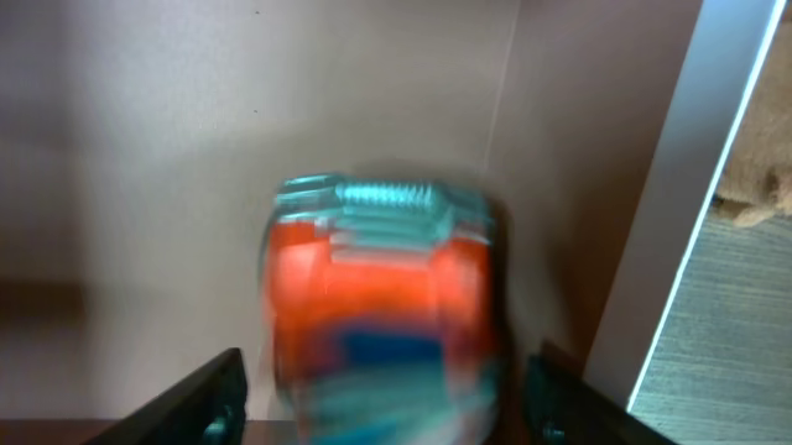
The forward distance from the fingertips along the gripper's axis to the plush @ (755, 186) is 55 mm.
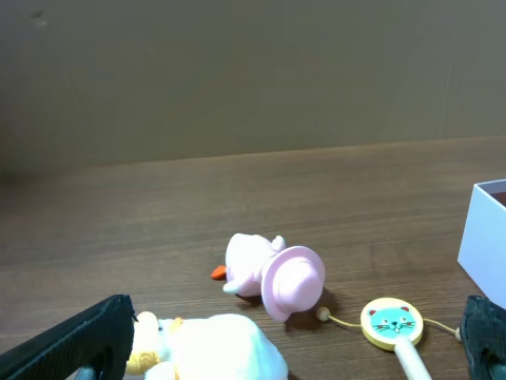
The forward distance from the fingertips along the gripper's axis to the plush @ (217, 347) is 75 mm.
